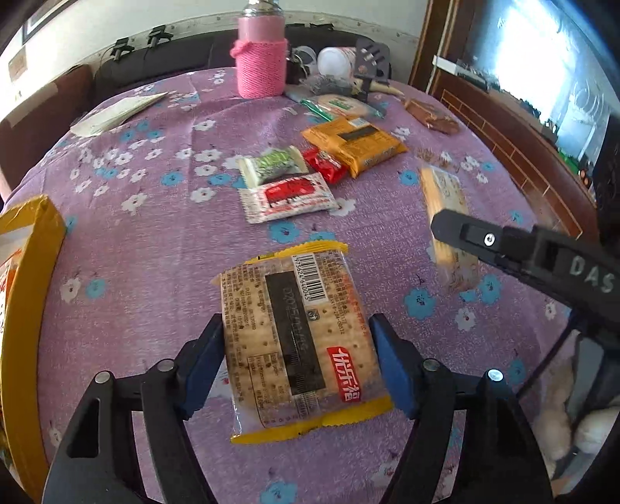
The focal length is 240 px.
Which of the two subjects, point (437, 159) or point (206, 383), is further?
point (437, 159)

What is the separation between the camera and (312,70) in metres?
0.39

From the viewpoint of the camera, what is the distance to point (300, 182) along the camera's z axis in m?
0.19

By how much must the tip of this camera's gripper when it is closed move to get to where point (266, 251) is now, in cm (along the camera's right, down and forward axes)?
(-2.2, -3.7, 3.0)

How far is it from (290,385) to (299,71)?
47.3cm

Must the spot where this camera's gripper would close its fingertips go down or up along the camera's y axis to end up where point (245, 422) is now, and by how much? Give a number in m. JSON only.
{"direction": "down", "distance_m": 0.035}

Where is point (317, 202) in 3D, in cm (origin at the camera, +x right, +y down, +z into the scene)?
(1.5, -4.0, 18.2)

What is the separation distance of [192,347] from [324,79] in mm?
407

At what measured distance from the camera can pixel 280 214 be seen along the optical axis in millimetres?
173

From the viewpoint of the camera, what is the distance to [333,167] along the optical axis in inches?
7.94

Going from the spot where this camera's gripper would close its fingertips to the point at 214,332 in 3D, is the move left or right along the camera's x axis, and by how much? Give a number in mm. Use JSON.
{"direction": "left", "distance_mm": 36}

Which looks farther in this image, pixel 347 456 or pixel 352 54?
pixel 352 54

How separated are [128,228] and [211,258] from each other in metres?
0.09

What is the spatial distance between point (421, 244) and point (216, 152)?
21.3cm

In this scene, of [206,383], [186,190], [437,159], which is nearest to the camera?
[206,383]

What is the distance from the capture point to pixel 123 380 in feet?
0.21

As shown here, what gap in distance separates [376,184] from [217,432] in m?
0.23

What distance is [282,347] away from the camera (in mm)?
98

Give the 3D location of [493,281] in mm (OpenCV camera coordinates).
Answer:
(172, 24, 158)

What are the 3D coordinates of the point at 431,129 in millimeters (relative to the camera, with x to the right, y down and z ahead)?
(218, -204, 307)

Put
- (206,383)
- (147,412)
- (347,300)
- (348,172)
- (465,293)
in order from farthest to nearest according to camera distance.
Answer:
(348,172), (465,293), (347,300), (206,383), (147,412)

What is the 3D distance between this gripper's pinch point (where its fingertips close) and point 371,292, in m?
0.05

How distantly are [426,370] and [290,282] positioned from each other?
0.246 ft

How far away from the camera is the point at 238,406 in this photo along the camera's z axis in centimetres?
8.2

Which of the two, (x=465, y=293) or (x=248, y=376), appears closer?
(x=248, y=376)

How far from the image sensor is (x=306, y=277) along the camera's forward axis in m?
0.12

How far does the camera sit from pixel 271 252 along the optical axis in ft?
0.53
